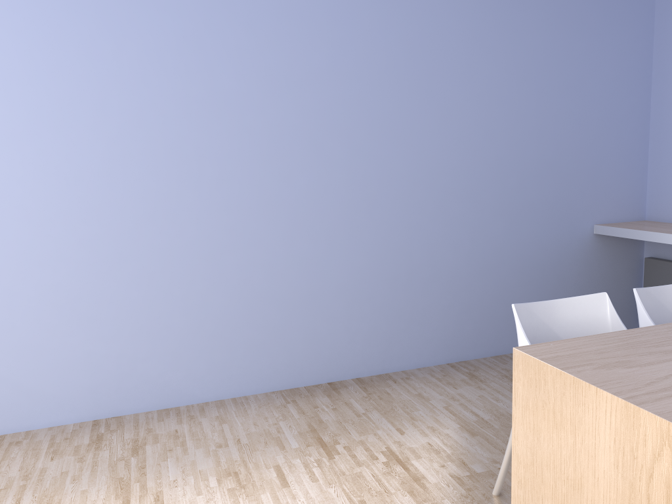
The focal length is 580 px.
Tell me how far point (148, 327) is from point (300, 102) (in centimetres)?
151

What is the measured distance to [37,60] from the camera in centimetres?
284

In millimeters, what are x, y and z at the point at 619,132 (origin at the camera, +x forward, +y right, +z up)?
(4032, 1962, 825)

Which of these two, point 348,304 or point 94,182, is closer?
point 94,182

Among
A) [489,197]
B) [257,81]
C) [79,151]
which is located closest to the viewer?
[79,151]

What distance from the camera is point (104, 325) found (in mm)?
3108

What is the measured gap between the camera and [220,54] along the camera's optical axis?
3.11 metres

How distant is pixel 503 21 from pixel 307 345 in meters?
2.35

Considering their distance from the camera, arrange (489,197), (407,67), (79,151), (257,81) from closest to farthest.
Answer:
(79,151) < (257,81) < (407,67) < (489,197)

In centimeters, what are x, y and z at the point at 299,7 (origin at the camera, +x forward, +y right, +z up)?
(322, -20, 135)

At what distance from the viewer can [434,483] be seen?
2.42 metres

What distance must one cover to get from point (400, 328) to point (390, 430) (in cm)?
88

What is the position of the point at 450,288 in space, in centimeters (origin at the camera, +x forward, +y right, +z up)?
(376, 74, -24)

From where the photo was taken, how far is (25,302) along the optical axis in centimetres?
297

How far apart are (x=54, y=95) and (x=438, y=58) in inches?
84.7

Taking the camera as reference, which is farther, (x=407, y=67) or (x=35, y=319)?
(x=407, y=67)

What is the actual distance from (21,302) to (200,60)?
1.55m

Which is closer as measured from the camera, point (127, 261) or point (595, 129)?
point (127, 261)

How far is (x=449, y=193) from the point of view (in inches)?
144

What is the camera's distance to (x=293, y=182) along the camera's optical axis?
3334 mm

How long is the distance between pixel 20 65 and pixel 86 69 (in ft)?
0.97

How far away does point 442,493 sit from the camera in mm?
2345

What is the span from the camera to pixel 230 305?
10.9 feet
